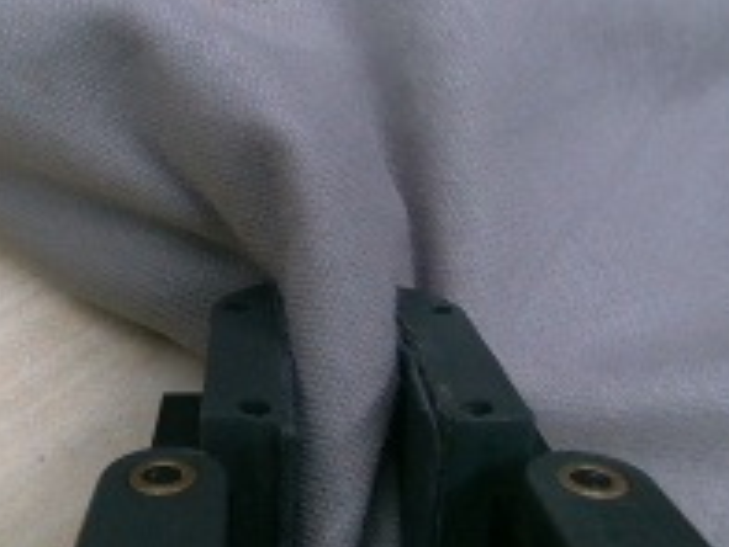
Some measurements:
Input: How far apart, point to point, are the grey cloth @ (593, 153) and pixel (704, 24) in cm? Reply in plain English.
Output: roughly 3.4 cm
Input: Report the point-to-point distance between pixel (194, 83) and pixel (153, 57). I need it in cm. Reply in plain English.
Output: The distance is about 0.6 cm.
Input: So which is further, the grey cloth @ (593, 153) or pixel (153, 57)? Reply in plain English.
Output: The grey cloth @ (593, 153), it's more distant.
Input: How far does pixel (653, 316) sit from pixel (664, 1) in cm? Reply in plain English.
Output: Straight line: 5.3 cm.
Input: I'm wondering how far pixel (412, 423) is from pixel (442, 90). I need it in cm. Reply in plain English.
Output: 4.2 cm
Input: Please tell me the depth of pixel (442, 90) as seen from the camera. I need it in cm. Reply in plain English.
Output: Somewhere near 10.2 cm.
